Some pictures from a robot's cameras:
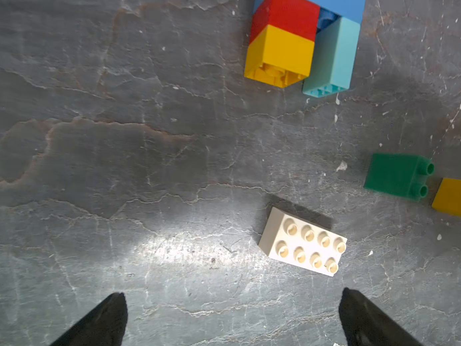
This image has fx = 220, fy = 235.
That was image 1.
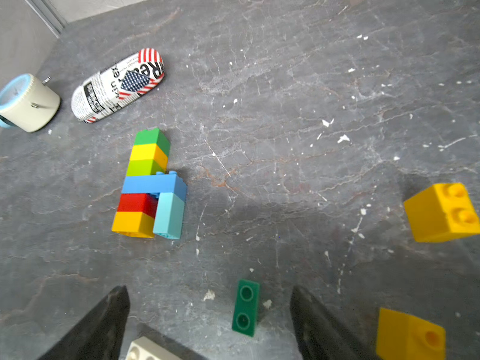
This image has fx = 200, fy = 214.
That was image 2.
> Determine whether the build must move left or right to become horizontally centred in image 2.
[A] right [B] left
[A] right
